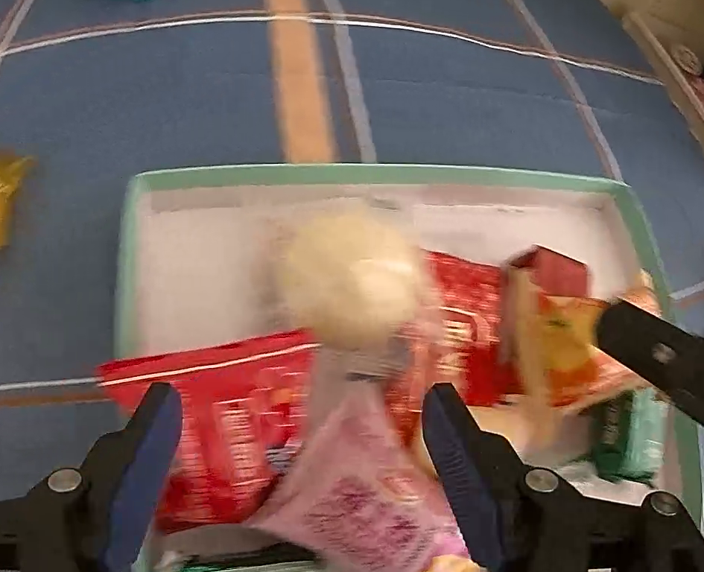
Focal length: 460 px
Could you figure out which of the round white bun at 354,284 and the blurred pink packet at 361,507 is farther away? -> It would be the round white bun.
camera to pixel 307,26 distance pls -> About 26.9 cm from the camera.
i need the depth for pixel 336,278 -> Depth: 16.6 cm.
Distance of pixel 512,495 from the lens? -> 7.5 cm or so.
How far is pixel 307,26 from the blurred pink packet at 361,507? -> ~28.0 cm
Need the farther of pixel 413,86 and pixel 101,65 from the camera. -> Pixel 413,86, by depth.
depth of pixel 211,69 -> 24.0 cm or so.
